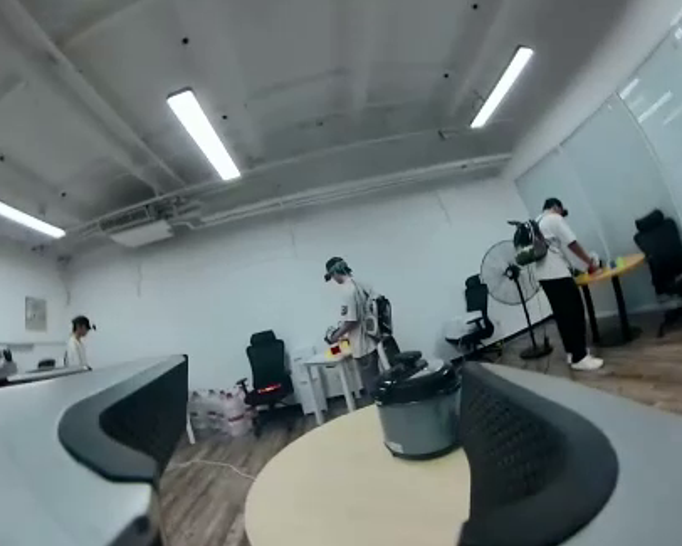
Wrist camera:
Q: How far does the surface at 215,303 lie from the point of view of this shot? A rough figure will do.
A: ~3.5 m
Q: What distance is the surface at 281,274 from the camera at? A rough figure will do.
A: ~3.6 m
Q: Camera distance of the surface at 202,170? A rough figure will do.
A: ~3.4 m
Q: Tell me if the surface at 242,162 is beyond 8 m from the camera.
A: No
